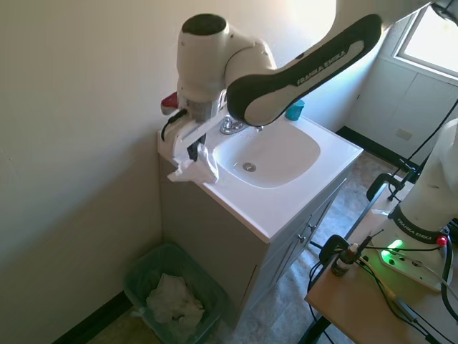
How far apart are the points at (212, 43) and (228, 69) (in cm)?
5.8
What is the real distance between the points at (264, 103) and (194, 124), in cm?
19.3
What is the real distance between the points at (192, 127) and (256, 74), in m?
0.20
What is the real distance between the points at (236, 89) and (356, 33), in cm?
18.8
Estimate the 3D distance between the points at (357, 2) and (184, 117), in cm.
34.5
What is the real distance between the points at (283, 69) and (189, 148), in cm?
33.0
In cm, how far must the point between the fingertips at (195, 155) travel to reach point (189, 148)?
4.2
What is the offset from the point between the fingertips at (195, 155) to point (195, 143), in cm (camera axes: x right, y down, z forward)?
1.0, -2.5, -6.5
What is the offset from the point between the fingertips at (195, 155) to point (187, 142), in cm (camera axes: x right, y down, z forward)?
-0.1, -2.1, -11.7
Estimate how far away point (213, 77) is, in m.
0.49
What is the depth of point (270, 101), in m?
0.44
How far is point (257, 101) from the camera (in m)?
0.44
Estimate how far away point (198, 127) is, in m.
0.61
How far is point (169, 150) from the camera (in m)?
0.58
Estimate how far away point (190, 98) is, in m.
0.53
